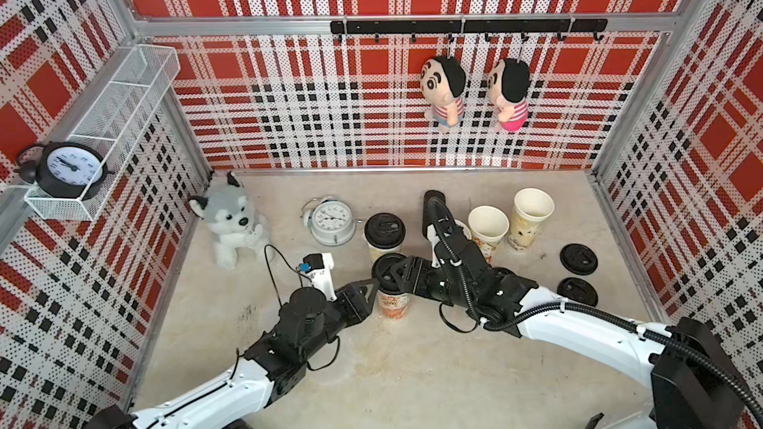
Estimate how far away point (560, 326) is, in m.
0.530
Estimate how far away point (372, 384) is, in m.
0.856
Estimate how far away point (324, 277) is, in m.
0.739
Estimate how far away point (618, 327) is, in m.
0.491
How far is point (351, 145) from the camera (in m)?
1.239
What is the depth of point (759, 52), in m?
0.745
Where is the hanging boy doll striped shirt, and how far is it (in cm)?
(444, 79), 92.6 cm
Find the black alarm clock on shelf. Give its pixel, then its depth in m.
(76, 171), 0.652 m
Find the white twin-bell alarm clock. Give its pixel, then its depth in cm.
(329, 221), 106.7 cm
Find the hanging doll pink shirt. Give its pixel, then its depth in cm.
(508, 87), 95.9 cm
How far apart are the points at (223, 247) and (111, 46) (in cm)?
48.4
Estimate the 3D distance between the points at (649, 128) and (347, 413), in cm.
99.5
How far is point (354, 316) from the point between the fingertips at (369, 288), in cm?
10.9
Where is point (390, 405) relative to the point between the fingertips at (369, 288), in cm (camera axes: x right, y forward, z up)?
4.1, 0.4, -23.6
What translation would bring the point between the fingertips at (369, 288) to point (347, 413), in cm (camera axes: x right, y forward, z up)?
-4.3, -1.0, -24.5
